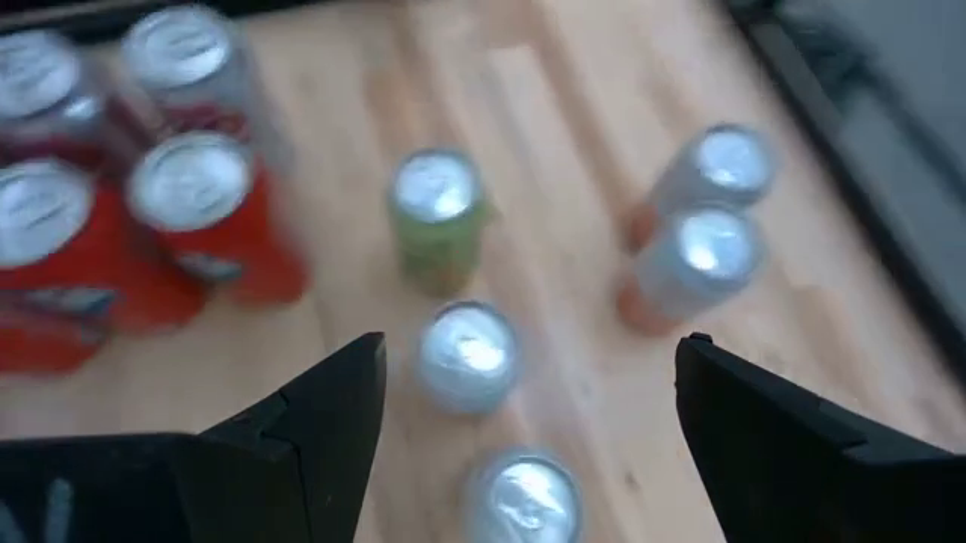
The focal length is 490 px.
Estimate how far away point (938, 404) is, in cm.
40.2
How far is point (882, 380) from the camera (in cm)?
40.6
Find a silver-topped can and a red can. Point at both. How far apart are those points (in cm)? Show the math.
Silver-topped can: pixel (468, 367), depth ~ 26.5 cm
Red can: pixel (82, 270), depth ~ 24.1 cm
Gap in the image plane ~ 20.0 cm
Depth gap = 26.5 - 24.1 = 2.4 cm
Distance = sqrt(gap in the image plane**2 + depth gap**2) = sqrt(20.0**2 + 2.4**2) = 20.1 cm
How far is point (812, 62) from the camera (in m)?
0.905
